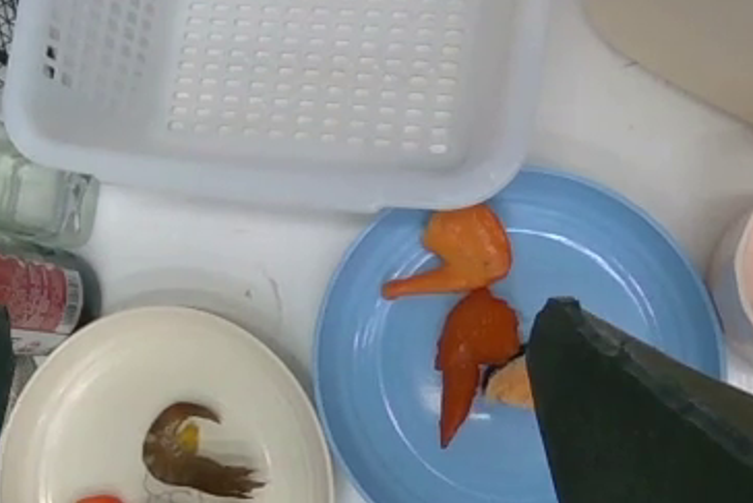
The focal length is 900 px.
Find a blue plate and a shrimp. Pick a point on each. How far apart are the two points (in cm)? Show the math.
Blue plate: pixel (466, 495), depth ≈ 45.5 cm
Shrimp: pixel (181, 464), depth ≈ 49.7 cm
Gap in the image plane ≈ 15.0 cm
Depth gap = 49.7 - 45.5 = 4.2 cm
Distance = sqrt(gap in the image plane^2 + depth gap^2) = sqrt(15.0^2 + 4.2^2) = 15.6 cm
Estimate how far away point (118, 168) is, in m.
0.435
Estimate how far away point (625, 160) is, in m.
0.469
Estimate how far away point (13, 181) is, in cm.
48.0
